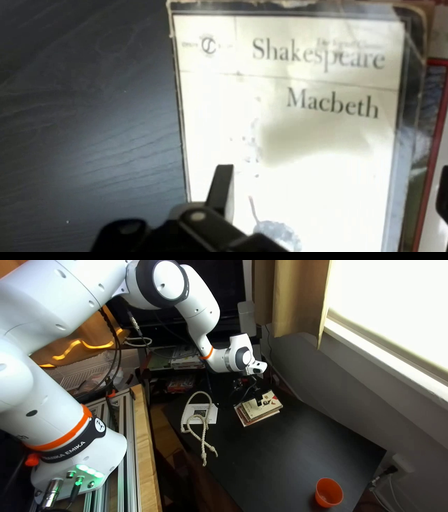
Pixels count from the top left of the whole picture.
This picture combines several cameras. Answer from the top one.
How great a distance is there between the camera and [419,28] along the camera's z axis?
12.7 centimetres

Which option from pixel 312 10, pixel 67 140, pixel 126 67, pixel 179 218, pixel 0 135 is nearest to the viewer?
pixel 179 218

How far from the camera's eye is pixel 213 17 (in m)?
0.17

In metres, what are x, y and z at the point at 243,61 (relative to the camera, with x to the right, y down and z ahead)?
(0.009, -0.028, 0.165)

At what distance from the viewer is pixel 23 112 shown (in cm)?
29.4

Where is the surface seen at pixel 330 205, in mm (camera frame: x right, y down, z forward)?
(48, 35, 165)

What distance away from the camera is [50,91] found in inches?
10.83

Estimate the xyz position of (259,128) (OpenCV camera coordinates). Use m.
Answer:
(0.016, 0.001, 0.171)

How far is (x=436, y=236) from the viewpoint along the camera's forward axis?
187 mm

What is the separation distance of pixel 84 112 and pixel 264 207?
150mm

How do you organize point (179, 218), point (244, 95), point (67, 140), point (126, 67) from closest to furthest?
1. point (179, 218)
2. point (244, 95)
3. point (126, 67)
4. point (67, 140)

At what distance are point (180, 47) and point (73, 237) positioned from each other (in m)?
0.22

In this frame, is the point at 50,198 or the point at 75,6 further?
the point at 50,198

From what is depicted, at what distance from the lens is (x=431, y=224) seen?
18.6 centimetres

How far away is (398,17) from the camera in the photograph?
130mm

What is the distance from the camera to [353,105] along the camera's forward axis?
146 mm

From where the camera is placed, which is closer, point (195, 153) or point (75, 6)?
point (195, 153)

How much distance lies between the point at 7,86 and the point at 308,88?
9.18 inches

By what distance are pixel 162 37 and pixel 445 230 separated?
0.19 meters

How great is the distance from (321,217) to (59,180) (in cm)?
21.6

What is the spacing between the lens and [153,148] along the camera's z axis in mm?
254

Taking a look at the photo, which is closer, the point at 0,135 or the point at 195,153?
the point at 195,153

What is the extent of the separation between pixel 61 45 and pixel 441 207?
0.24 m
